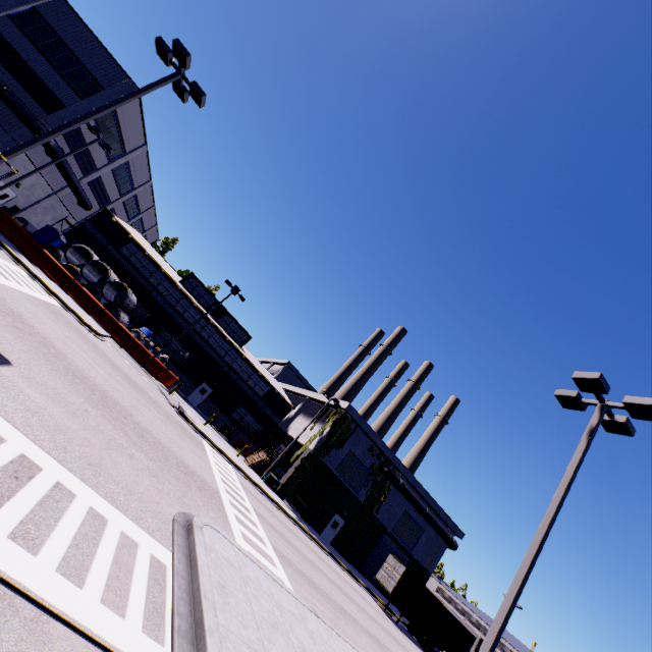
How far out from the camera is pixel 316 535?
28.8 m

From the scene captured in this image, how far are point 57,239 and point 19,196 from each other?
448 cm

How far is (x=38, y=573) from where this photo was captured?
3.77 meters

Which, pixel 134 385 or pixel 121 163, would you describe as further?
pixel 121 163

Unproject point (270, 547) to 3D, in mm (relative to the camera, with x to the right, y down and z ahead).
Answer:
(-2293, 9149, 13461)

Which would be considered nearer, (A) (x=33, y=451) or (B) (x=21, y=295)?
(A) (x=33, y=451)

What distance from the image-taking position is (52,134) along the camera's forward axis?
35.2ft

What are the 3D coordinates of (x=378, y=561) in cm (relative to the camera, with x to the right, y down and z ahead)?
(552, 2482, 3431)

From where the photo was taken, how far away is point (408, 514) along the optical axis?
36094mm

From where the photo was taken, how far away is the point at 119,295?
33.8m

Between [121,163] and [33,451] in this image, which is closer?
[33,451]

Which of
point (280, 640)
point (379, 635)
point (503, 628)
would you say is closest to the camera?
point (280, 640)

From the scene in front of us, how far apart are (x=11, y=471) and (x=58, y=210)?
129 feet

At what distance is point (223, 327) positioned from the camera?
40.9 metres

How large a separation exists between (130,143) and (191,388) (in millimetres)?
26313

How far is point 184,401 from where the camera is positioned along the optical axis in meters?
32.5

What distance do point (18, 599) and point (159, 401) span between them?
62.3 ft

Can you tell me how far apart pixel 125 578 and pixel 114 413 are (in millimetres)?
7572

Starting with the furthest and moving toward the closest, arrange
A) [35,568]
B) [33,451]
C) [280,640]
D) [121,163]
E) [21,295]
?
[121,163]
[21,295]
[280,640]
[33,451]
[35,568]

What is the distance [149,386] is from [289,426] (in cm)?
2095

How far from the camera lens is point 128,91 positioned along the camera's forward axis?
87.5ft

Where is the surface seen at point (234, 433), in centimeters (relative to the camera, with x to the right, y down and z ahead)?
(-1050, 1237, 3753)

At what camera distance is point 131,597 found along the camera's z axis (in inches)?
184
